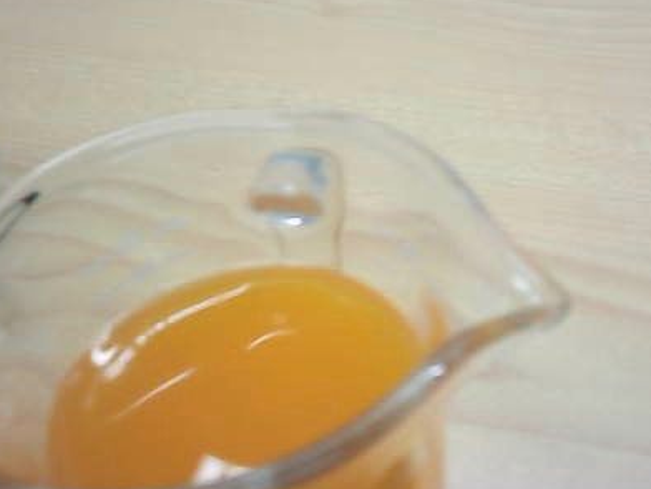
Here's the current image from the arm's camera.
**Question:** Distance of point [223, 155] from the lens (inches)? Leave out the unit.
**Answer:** 8.2

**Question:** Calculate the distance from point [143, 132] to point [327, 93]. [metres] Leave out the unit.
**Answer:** 0.056

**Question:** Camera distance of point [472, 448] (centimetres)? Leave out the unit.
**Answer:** 13.0

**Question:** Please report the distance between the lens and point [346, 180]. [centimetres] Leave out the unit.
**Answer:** 19.4

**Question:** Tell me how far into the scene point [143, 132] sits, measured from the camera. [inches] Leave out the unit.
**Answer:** 8.8

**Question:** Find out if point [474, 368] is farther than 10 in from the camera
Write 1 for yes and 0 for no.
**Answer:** 0

